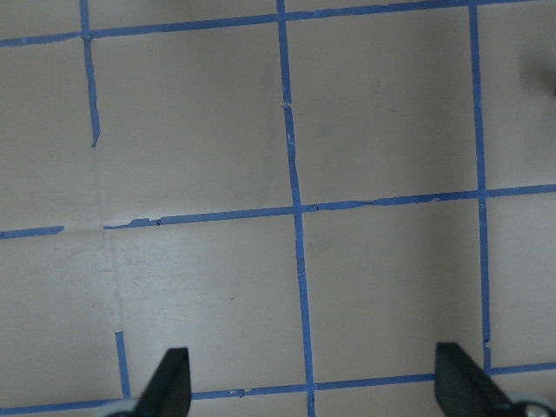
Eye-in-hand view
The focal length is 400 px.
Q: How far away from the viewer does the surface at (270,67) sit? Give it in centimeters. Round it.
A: 51 centimeters
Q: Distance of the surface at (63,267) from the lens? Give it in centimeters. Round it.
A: 53 centimeters
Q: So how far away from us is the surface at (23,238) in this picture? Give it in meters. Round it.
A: 0.53 meters
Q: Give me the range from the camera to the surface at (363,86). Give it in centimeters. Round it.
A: 51 centimeters
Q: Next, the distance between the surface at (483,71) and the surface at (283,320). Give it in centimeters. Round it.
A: 41 centimeters
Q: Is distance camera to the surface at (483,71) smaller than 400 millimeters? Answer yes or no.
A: No
